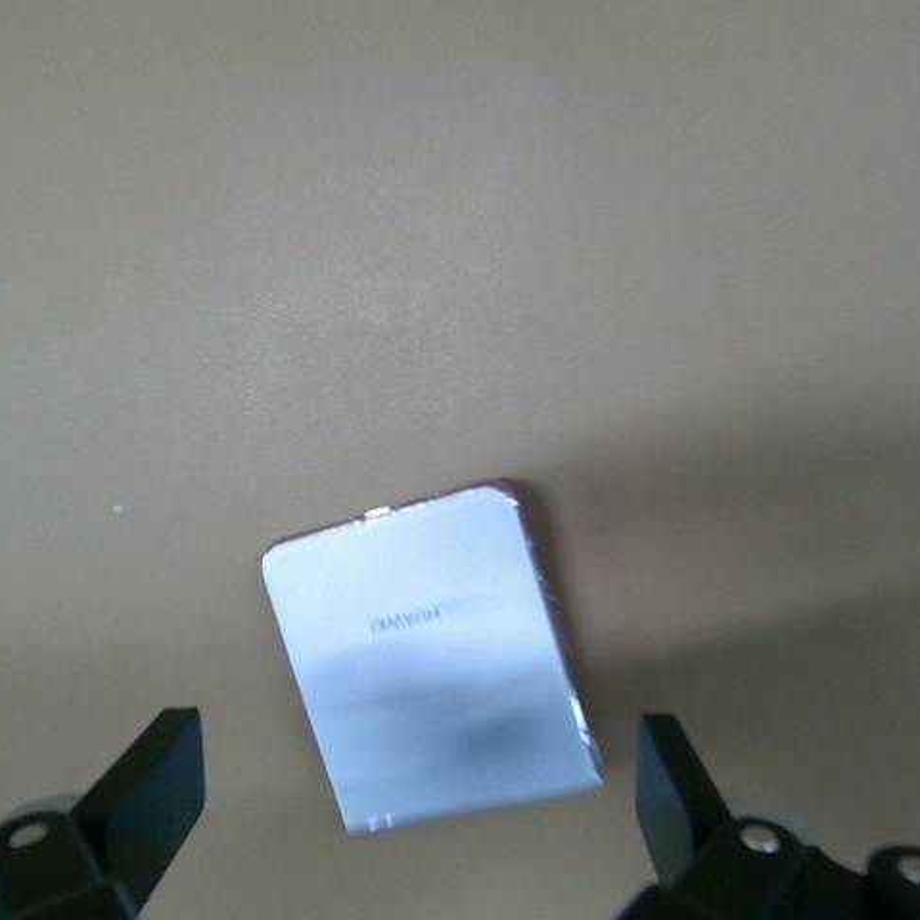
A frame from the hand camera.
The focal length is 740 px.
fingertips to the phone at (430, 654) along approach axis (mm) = 32
